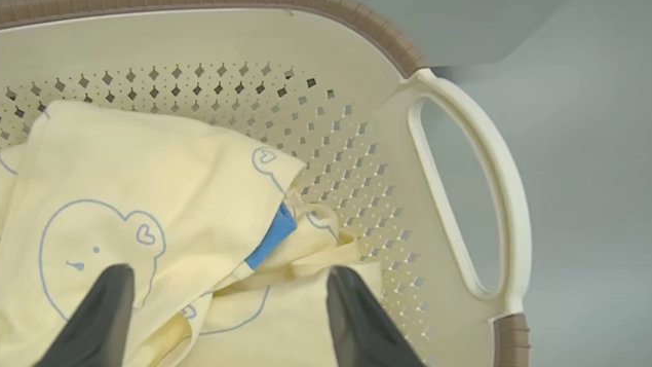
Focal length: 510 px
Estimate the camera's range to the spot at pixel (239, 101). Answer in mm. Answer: 275 mm
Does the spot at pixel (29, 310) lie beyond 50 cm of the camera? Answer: no
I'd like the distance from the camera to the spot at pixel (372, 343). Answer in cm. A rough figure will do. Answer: 8 cm
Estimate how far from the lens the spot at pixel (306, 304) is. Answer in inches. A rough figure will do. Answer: 9 in
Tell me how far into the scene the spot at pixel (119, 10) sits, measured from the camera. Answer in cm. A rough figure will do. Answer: 22 cm
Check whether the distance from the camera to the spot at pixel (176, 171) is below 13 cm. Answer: no
